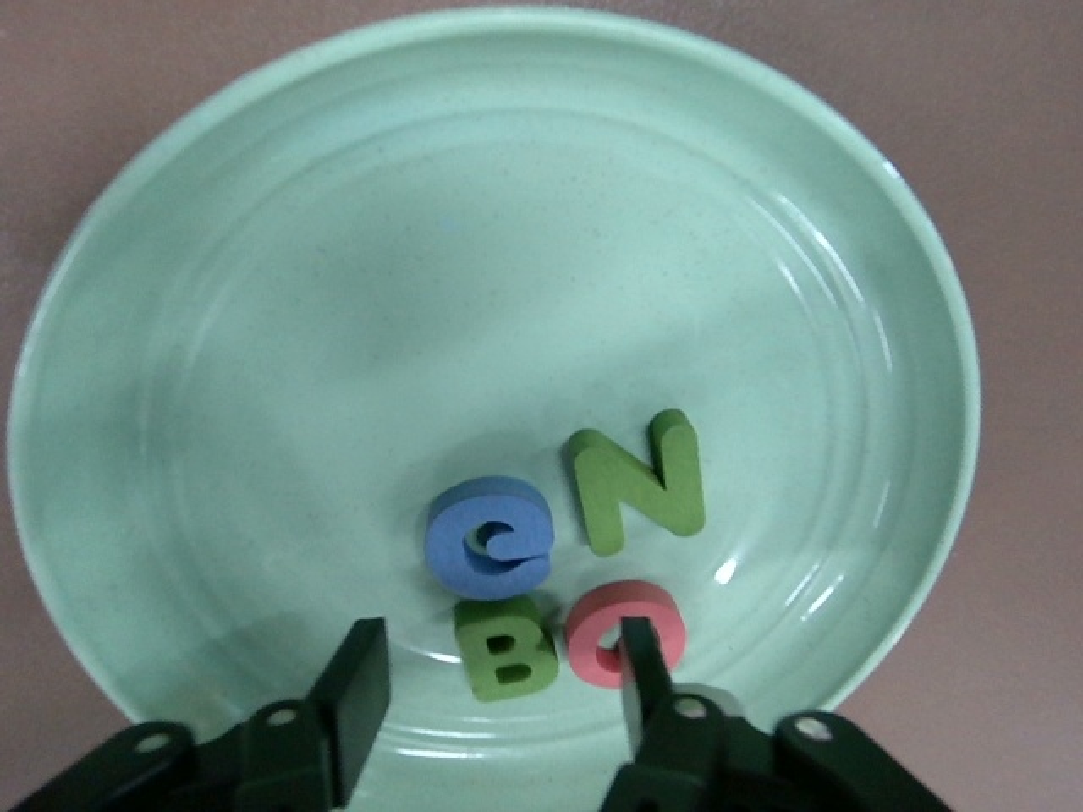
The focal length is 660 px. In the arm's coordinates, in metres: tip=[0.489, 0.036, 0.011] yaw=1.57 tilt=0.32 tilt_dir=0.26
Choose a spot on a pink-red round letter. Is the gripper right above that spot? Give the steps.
Pink-red round letter: at (586, 641)
Going straight down, the gripper lands at: (501, 633)
Offset right in the image ≈ 0.022 m
Offset up in the image ≈ -0.006 m
Image right, in the arm's axes = (cos(yaw), sin(yaw)) = (cos(1.57), sin(1.57)) = (0.001, 1.000)
Image up, in the arm's axes = (-sin(yaw), cos(yaw)) = (-1.000, 0.001)
Move = offset right × image right + offset up × image up = 0.022 × (0.001, 1.000) + (-0.006) × (-1.000, 0.001) = (0.006, 0.022) m
Target = tip + move = (0.489, 0.036) + (0.006, 0.022) = (0.495, 0.058) m
Distance to move = √(0.006² + 0.022²) = 0.023 m
Lined up (within 0.02 m)? 0.023 ≥ 0.02, so no
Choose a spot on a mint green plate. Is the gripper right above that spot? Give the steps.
Mint green plate: at (205, 222)
Going straight down, the gripper lands at: (501, 633)
Offset right in the image ≈ -0.050 m
Offset up in the image ≈ 0.105 m
Image right, in the arm's axes = (cos(yaw), sin(yaw)) = (cos(1.57), sin(1.57)) = (0.001, 1.000)
Image up, in the arm's axes = (-sin(yaw), cos(yaw)) = (-1.000, 0.001)
Move = offset right × image right + offset up × image up = -0.050 × (0.001, 1.000) + 0.105 × (-1.000, 0.001) = (-0.105, -0.050) m
Target = tip + move = (0.489, 0.036) + (-0.105, -0.050) = (0.384, -0.014) m
Distance to move = √((-0.105)² + (-0.050)²) = 0.116 m
Lined up (within 0.02 m)? 0.116 ≥ 0.02, so no
